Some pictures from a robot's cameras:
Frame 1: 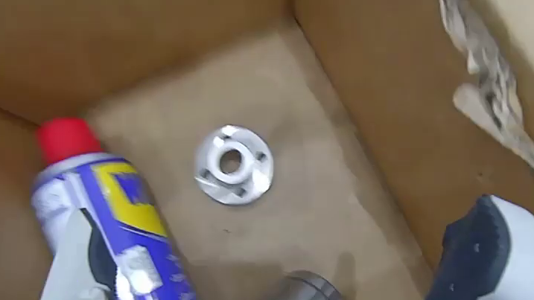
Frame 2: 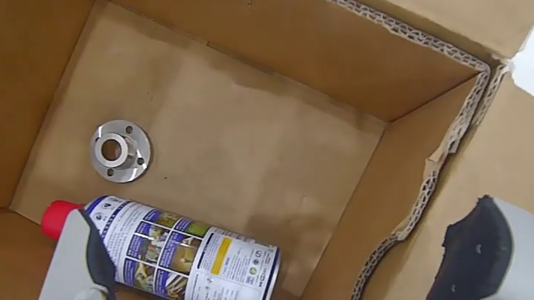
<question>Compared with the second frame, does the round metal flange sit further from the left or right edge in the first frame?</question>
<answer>left</answer>
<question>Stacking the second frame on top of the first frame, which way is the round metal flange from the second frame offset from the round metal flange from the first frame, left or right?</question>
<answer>left</answer>
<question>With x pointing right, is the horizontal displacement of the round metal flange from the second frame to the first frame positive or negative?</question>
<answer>positive</answer>
